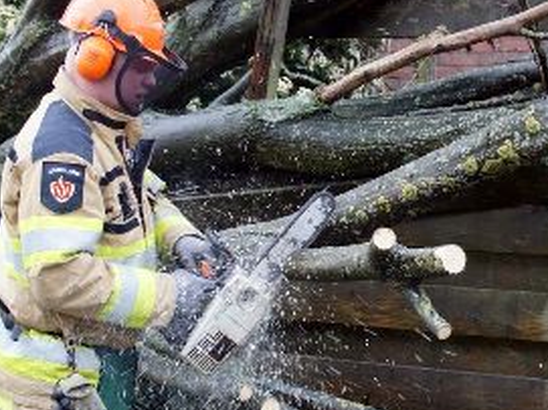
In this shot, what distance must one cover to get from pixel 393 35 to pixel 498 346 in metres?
1.42

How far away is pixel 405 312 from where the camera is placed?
4.94 m

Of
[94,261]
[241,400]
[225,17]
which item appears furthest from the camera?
[225,17]

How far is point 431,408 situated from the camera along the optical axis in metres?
4.92

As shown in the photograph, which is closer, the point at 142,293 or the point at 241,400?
the point at 142,293

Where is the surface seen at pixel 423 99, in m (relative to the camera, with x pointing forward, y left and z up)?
(5.32, -0.64, 0.45)

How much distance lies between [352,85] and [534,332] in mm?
1165

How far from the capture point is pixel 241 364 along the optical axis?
436cm

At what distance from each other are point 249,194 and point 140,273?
5.29ft

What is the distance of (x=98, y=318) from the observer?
3.52 m

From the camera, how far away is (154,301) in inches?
139

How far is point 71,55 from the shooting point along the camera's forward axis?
3628 mm

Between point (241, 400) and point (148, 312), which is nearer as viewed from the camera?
point (148, 312)

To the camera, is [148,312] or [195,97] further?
[195,97]

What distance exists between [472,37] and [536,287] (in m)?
1.17

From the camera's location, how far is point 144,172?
389 centimetres

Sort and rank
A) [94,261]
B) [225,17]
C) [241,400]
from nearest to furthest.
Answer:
[94,261]
[241,400]
[225,17]

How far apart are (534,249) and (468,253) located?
295 mm

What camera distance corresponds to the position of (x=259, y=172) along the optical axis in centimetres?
522

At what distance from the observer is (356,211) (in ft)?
13.2

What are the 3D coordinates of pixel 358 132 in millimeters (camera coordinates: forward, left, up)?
(4825, -327, 281)

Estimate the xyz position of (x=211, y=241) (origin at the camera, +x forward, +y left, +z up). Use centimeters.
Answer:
(397, 19, -11)

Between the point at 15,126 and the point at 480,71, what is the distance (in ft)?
6.42
